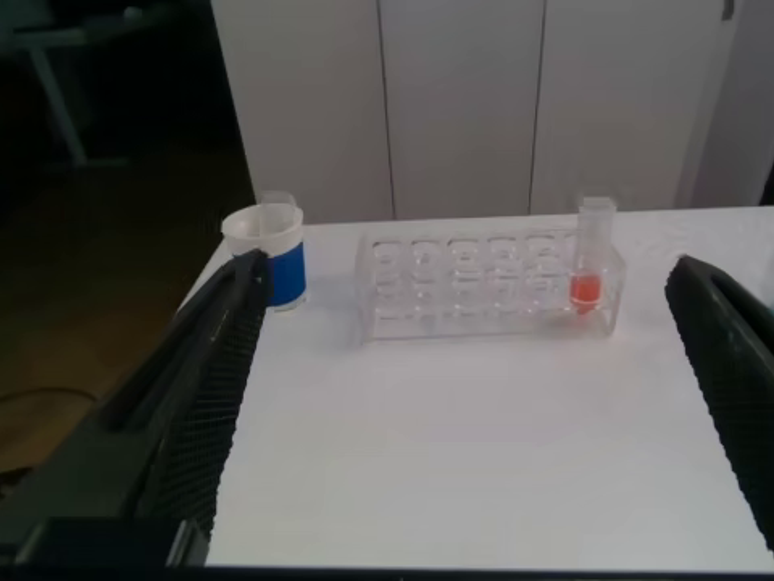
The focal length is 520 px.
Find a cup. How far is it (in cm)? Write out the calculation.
Location: (262, 226)
Opposite edges: (250, 207), (305, 290)
Span in pixels = sqrt((305 - 250)^2 + (290 - 207)^2) = 100 px
Physical span: about 9.9 cm
Distance from the camera = focal length * physical span / span in pixels = 520 * 9.9 / 100 = 51.5 cm
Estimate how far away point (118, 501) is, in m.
0.06
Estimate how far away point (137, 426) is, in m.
0.07
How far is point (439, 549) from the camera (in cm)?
32.4
